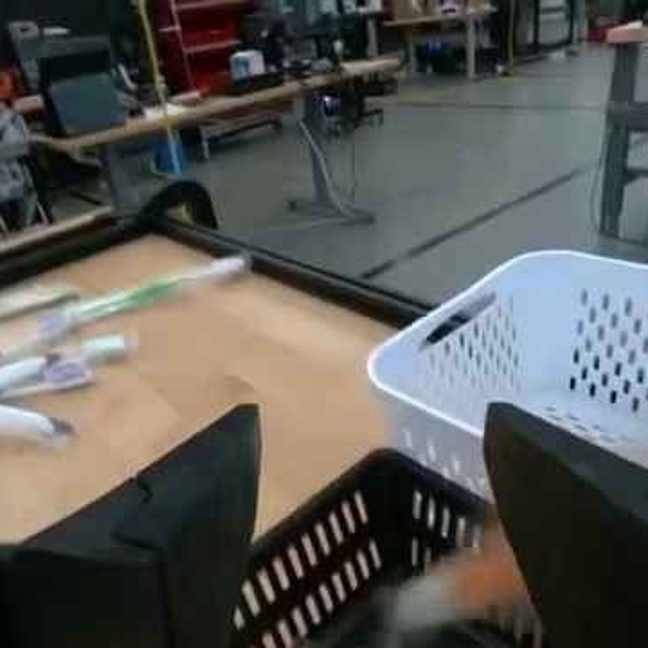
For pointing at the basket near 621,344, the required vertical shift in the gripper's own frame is down.
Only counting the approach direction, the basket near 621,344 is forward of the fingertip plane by 18.0 cm.
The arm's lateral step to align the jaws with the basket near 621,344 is 14.7 cm to the right.
